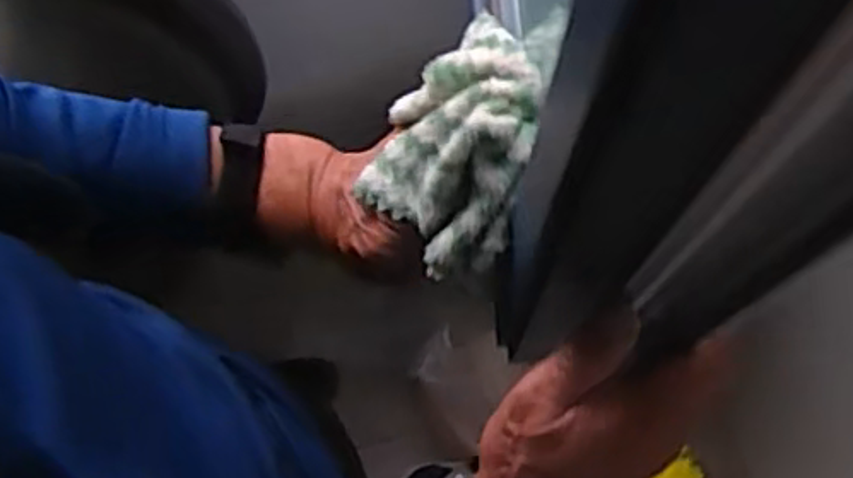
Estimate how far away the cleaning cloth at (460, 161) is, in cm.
44.9
